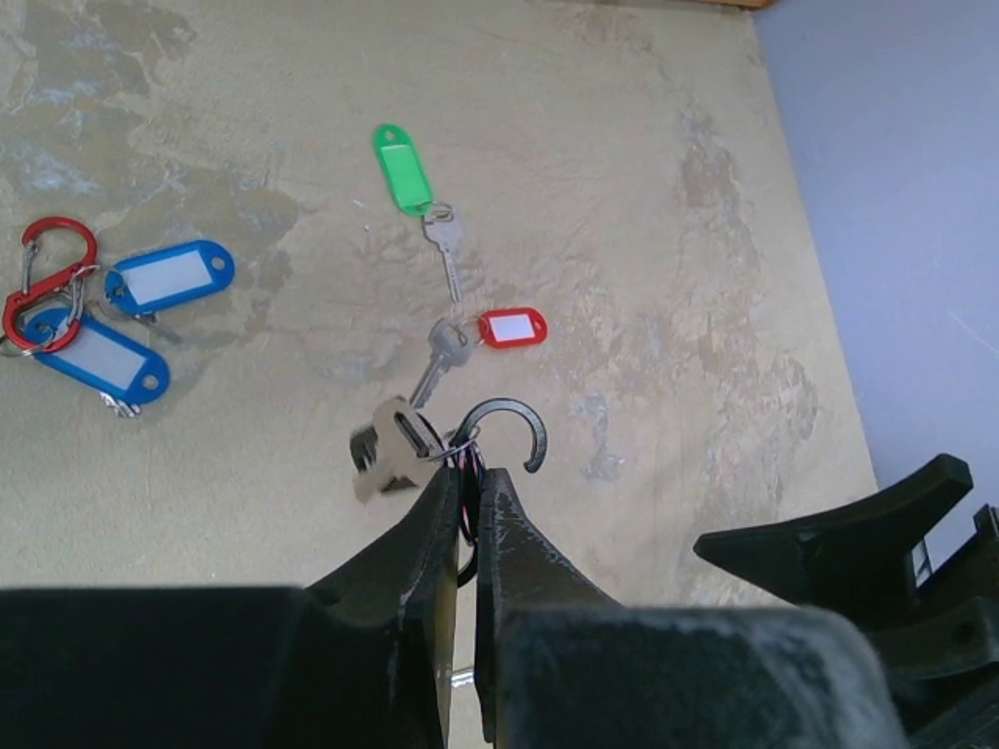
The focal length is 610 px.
Q1. Rotate this picture by 180°. Which side is the green-tag key at pixel 409,175 on relative to the red clip at pixel 42,270, right or left?
A1. left

Q2. Which one, the green-tag key at pixel 409,175 or the red clip at pixel 42,270, is not the leftmost of the two?
A2. the green-tag key

Q3. Does the red-tag key at pixel 483,333 fail to be nearer the lens than the red clip at pixel 42,270?
A3. yes

Q4. A time-of-flight sensor at the camera times light round trips. Which gives the shorter round trip: the red clip at pixel 42,270 or the red-tag key at pixel 483,333?
A4. the red clip

